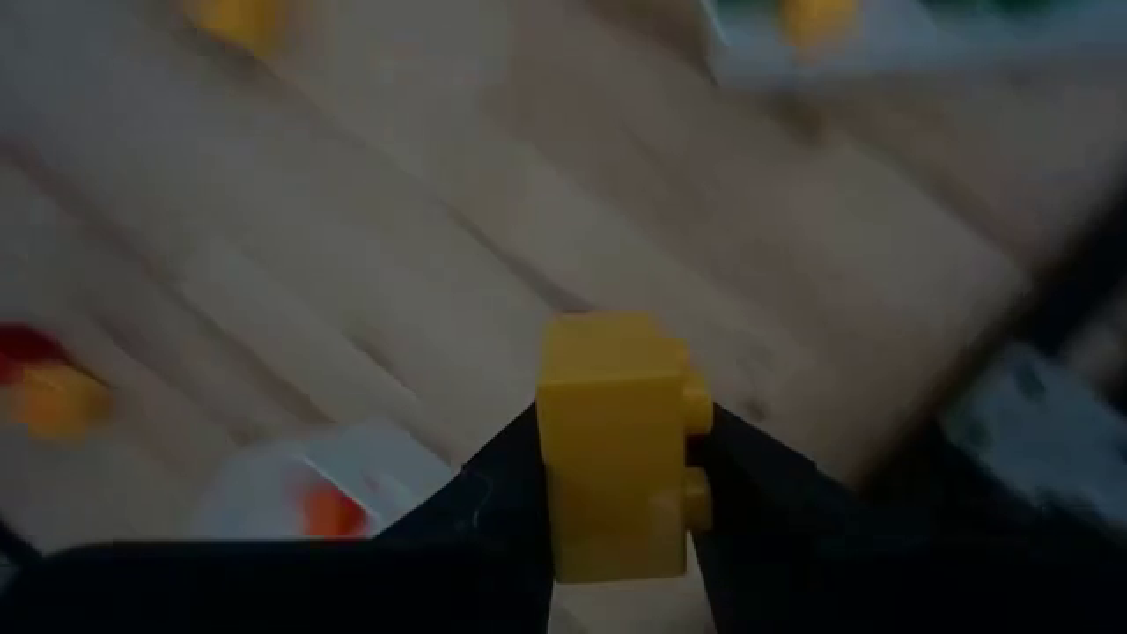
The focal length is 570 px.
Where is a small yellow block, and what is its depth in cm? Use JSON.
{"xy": [60, 395], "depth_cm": 31.5}
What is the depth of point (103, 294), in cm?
33.0
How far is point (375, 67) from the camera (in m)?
0.290
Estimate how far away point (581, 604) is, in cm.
30.5
